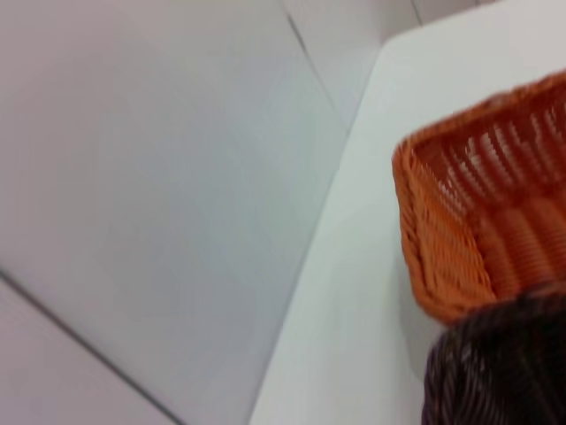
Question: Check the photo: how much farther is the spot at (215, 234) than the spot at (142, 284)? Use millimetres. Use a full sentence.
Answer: The front-to-back separation from the spot at (142, 284) back to the spot at (215, 234) is 75 millimeters.

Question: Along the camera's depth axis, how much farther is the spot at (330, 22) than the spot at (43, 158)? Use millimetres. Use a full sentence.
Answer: Seen from the camera, the spot at (330, 22) lies further off than the spot at (43, 158) by about 367 millimeters.

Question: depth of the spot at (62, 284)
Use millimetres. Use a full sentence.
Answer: From where the picture was taken, the spot at (62, 284) is about 370 millimeters away.

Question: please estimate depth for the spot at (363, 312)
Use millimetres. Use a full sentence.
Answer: In this image, the depth of the spot at (363, 312) is roughly 518 millimeters.

